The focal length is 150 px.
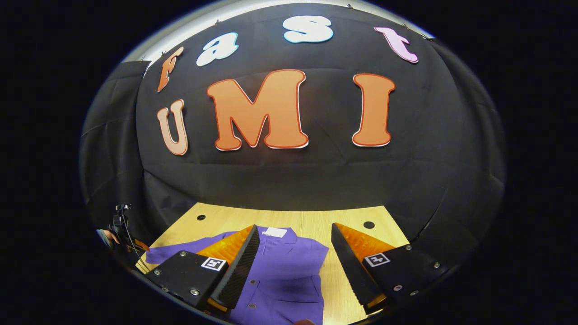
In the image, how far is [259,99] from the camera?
42.1cm

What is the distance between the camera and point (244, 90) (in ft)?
1.337

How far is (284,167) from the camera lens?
0.563 meters

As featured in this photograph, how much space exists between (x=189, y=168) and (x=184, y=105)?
0.355 metres

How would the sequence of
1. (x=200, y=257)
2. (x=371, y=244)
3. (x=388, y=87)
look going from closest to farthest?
(x=200, y=257), (x=371, y=244), (x=388, y=87)

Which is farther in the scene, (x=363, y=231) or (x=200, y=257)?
(x=363, y=231)

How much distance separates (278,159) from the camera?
54.3cm

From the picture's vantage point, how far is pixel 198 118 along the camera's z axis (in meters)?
0.471

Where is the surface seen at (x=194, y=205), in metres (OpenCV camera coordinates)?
(-0.613, 0.283, 0.760)

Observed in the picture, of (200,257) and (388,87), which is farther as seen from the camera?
(388,87)

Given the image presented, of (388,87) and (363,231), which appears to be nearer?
(388,87)

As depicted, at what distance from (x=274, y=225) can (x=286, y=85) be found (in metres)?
0.642

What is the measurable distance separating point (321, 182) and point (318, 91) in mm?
397

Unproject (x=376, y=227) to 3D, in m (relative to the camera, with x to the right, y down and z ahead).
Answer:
(0.393, 0.312, 0.518)

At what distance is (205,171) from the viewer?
24.10 inches

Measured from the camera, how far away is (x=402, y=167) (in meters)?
0.510

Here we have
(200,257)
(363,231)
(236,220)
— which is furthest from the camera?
(236,220)

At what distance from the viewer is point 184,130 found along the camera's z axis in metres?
0.498

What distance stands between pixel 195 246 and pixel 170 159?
51.2 cm

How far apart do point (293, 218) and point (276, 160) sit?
0.338 metres

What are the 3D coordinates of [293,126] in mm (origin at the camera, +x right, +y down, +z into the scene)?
(11, -152, 466)

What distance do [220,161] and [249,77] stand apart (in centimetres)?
40.1

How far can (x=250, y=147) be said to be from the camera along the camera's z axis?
524 mm
